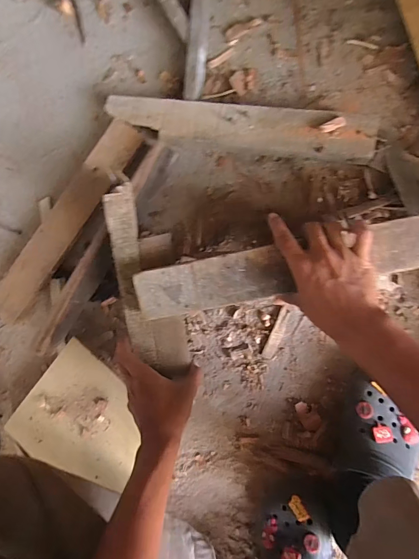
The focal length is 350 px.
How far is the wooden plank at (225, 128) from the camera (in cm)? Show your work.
Edge pixels: (106, 111), (376, 141)
Actual size: about 40.2 cm
Size in the image = sqrt((376 - 106)^2 + (141 - 111)^2) = 272 px
Distance from the camera = focal length * actual size / size in the image = 350 * 40.2 / 272 = 51.7 cm
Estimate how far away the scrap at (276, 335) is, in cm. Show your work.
Edge pixels: (287, 306), (265, 360)
Actual size: about 9.0 cm
Size in the image = sqrt((287 - 265)^2 + (360 - 306)^2) = 58 px
Distance from the camera = focal length * actual size / size in the image = 350 * 9.0 / 58 = 54.3 cm
